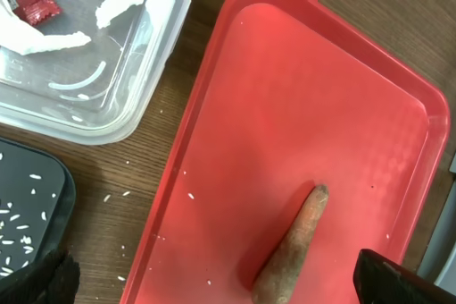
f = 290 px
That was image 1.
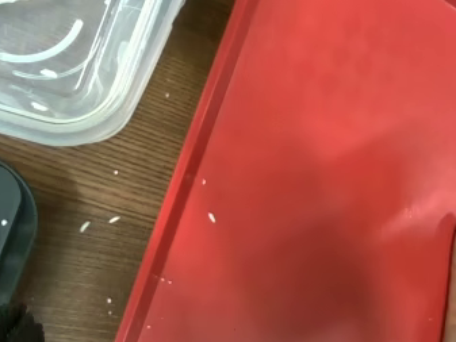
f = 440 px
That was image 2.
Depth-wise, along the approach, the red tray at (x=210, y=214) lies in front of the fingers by 133 millimetres.
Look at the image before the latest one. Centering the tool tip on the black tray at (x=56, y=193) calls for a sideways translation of 111 millimetres to the left.
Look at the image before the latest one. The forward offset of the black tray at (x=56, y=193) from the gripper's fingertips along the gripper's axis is 99 millimetres.
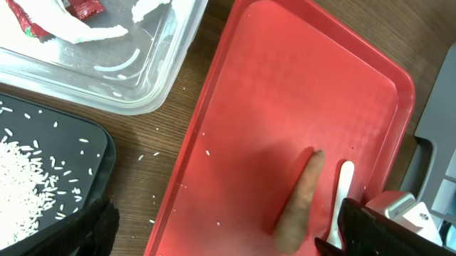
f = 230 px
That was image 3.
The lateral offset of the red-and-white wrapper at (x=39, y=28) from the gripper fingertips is 130 millimetres to the left.
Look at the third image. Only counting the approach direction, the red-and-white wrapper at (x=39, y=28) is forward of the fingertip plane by 103 millimetres.
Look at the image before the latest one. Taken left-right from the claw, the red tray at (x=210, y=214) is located 21 millimetres to the left.
